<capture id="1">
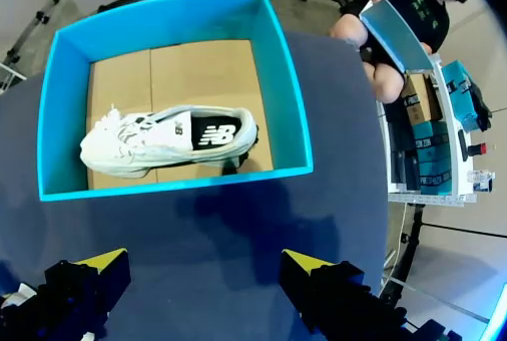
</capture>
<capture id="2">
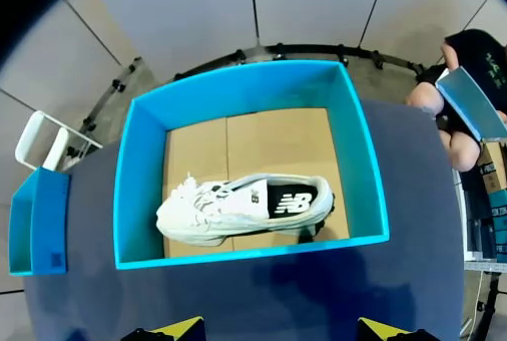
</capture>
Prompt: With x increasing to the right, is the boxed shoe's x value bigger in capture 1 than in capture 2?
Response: no

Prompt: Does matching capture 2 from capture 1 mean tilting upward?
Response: yes

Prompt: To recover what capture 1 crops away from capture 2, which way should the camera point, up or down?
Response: up

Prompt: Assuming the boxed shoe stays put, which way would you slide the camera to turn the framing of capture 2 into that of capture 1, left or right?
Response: right

